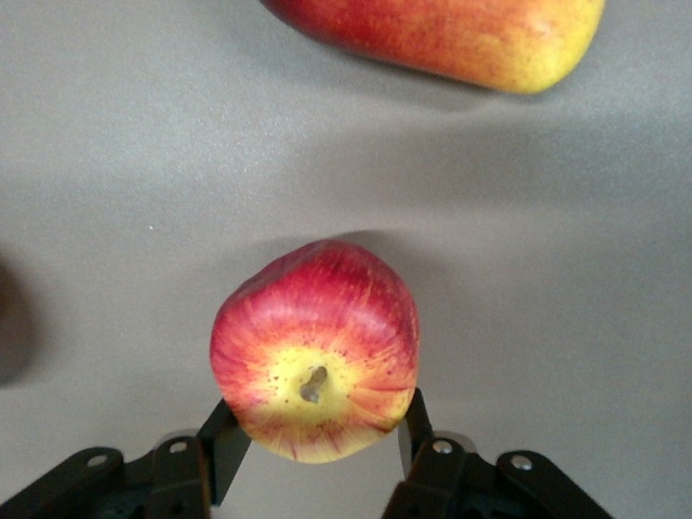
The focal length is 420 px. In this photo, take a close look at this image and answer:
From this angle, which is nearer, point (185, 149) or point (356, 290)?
point (356, 290)

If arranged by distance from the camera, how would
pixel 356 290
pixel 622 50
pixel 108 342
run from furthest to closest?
pixel 108 342 → pixel 622 50 → pixel 356 290

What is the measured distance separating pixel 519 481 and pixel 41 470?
0.785 ft

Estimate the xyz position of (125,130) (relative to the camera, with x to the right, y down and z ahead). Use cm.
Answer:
(-9.1, -5.4, 16.9)

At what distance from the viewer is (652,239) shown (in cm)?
16.8

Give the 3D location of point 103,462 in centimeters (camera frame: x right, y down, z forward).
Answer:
(-6.2, 5.0, 10.5)

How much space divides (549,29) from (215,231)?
0.14 m

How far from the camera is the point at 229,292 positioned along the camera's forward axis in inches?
7.26

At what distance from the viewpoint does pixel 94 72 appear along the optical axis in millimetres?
164

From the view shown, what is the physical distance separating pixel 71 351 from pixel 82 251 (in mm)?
51

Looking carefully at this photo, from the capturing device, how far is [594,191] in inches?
6.49

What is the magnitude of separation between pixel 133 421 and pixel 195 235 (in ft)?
0.34

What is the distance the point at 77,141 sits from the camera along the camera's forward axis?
17.1 centimetres

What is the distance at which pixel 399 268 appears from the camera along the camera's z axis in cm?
17.7

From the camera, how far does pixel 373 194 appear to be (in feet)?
0.56

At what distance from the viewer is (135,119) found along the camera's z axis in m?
0.17

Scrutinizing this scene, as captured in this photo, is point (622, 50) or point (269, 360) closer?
point (269, 360)

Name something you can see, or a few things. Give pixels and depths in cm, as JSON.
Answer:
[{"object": "apple", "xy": [313, 346], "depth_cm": 11.7}]
